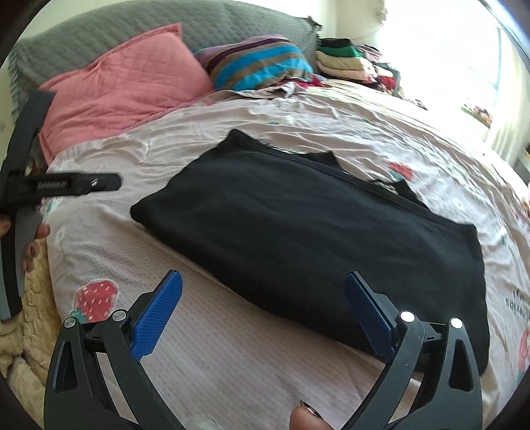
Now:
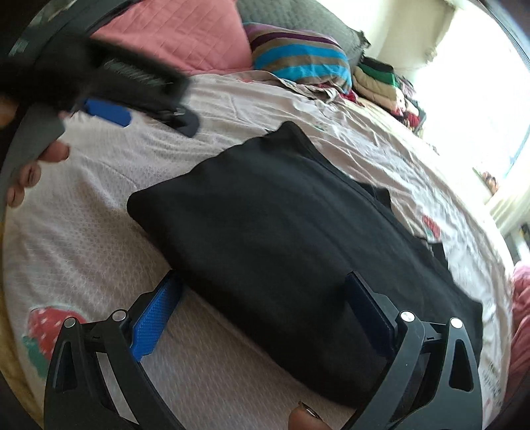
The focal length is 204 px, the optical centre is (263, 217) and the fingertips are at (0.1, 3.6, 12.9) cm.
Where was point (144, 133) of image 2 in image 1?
[136, 172]
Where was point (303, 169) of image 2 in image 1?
[247, 160]
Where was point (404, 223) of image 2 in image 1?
[359, 175]
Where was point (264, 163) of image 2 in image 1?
[216, 166]
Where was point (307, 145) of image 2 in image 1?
[250, 142]
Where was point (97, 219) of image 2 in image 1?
[115, 229]
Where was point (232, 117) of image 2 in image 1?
[198, 140]
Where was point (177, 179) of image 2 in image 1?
[158, 193]
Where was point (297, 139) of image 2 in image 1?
[240, 140]
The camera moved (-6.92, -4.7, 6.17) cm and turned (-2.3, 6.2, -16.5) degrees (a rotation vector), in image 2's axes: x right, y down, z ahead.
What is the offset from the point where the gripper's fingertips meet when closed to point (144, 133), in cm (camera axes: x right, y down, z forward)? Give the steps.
Same point in image 1: (136, 172)
Lens distortion: too large to triangulate
Depth ≈ 20.2 cm
Right of the camera ≈ -14.5 cm
Down from the camera ≈ -10.2 cm
From the fingertips = (right, down, depth) − fingertips = (-14.5, -10.2, 20.2) − (0.1, 3.6, 12.9) = (-14.6, -13.8, 7.3) cm
Between the fingers? no
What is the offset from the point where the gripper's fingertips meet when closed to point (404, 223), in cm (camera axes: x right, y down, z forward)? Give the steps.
Same point in image 1: (359, 175)
Lens distortion: too large to triangulate
Depth ≈ 24.6 cm
Right of the camera ≈ 20.6 cm
Down from the camera ≈ 1.0 cm
From the fingertips = (right, down, depth) − fingertips = (20.6, 1.0, 24.6) − (0.1, 3.6, 12.9) = (20.5, -2.6, 11.7) cm
Between the fingers? no
